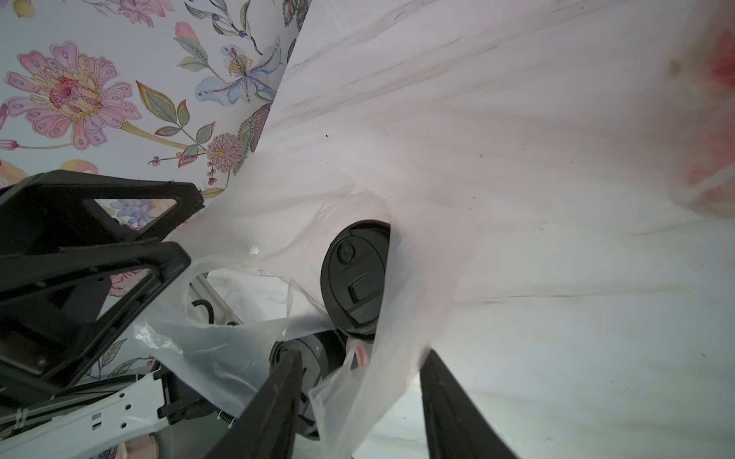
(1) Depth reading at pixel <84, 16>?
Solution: 40.5 cm
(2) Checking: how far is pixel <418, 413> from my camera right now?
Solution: 32.0 cm
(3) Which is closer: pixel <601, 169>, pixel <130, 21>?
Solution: Pixel <601, 169>
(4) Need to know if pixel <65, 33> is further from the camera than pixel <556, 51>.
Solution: Yes
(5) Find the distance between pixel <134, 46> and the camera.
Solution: 45.8 cm
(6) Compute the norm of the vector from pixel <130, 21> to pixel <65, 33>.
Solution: 9.1 cm
